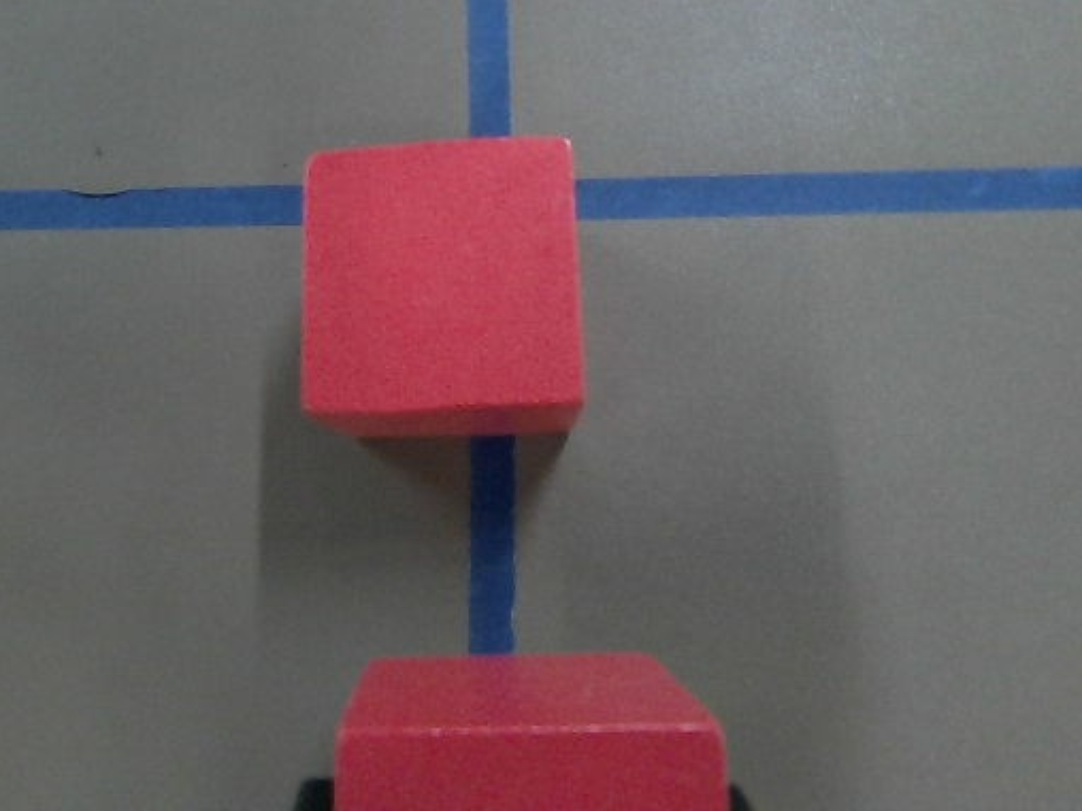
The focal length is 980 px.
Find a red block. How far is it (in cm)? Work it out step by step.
Location: (444, 322)
Opposite edges: (305, 287), (578, 287)
Span in pixels = 578 - 305 = 273 px
True span ≈ 5.0 cm
Distance = focal length × true span / span in pixels = 980 × 5.0 / 273 = 17.9 cm
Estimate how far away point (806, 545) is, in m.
0.208
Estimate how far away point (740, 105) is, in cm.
23.0
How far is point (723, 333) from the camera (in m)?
0.219
